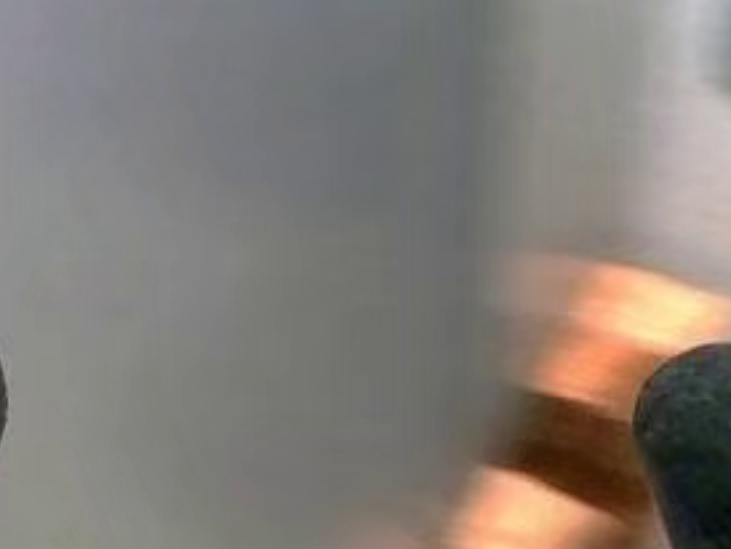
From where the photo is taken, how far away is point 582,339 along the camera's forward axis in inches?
38.45

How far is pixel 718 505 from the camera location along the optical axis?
0.296 ft

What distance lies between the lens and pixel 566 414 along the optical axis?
0.94 meters

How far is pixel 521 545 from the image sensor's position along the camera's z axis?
0.83 metres

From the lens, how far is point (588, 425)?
0.94 m

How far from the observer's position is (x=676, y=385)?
97mm

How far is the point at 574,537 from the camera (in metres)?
0.83

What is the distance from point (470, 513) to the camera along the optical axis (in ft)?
2.77
